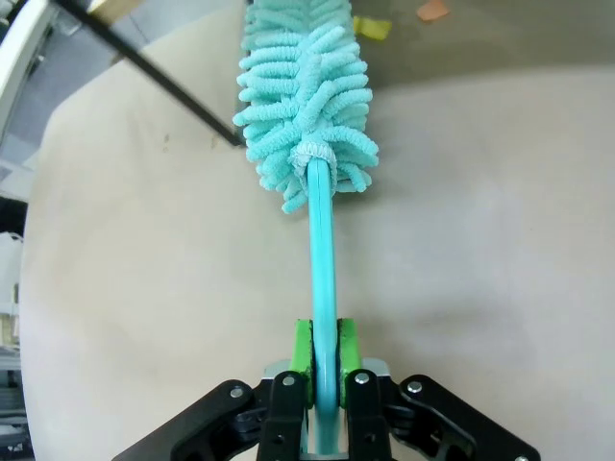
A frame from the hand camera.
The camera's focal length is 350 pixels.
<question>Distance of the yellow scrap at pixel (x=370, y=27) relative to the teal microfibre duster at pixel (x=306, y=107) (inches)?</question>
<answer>The teal microfibre duster at pixel (x=306, y=107) and the yellow scrap at pixel (x=370, y=27) are 7 inches apart.</answer>
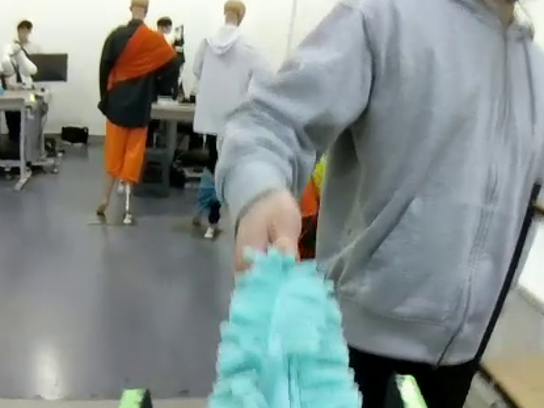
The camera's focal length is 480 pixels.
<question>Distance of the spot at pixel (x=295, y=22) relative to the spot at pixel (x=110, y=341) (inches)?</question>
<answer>The spot at pixel (x=110, y=341) and the spot at pixel (x=295, y=22) are 190 inches apart.</answer>
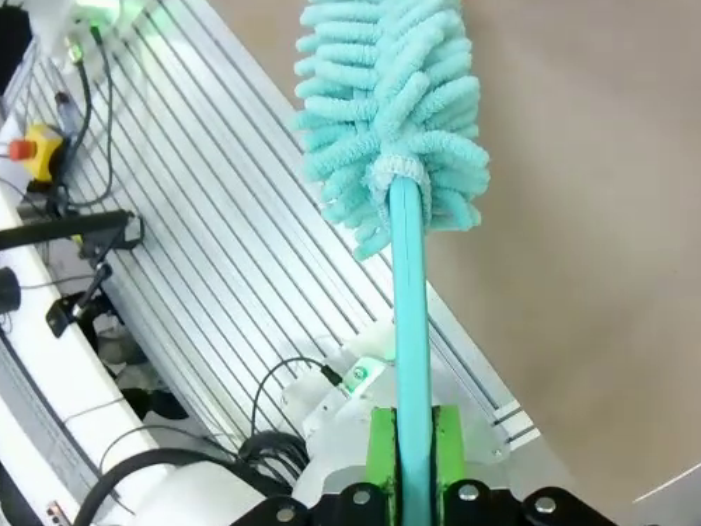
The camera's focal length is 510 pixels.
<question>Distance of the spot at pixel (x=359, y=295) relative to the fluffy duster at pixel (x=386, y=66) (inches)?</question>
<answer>The fluffy duster at pixel (x=386, y=66) and the spot at pixel (x=359, y=295) are 19 inches apart.</answer>
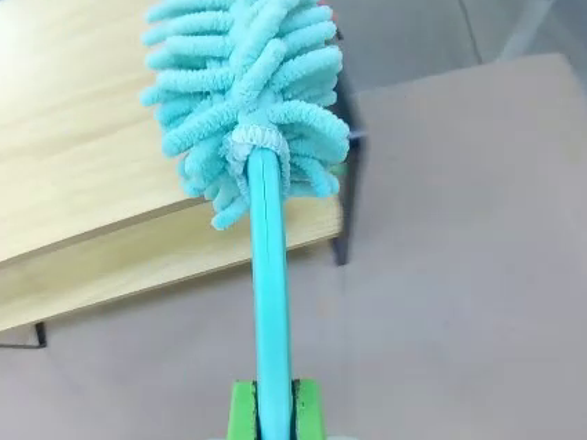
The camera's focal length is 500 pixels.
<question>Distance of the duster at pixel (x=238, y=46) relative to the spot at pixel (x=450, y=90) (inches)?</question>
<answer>The spot at pixel (x=450, y=90) and the duster at pixel (x=238, y=46) are 21 inches apart.</answer>
